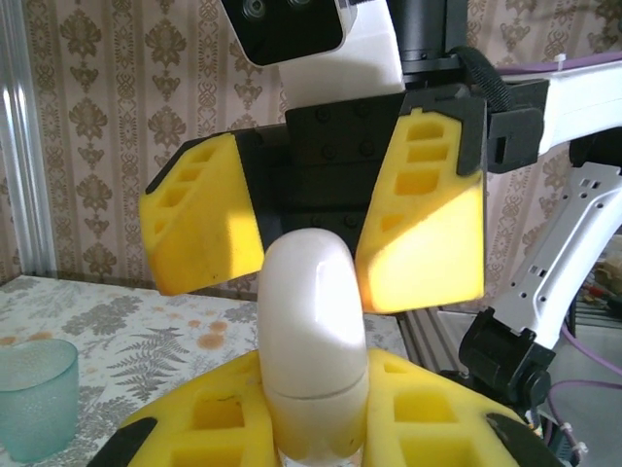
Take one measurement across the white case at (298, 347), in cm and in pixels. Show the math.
Real size ≈ 2.0 cm
Opposite edges: (259, 351), (365, 341)
Size in pixels = √((365 - 259)² + (351 - 341)²) = 106 px
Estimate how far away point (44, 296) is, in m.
0.64
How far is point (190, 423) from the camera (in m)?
0.06
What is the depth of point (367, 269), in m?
0.08
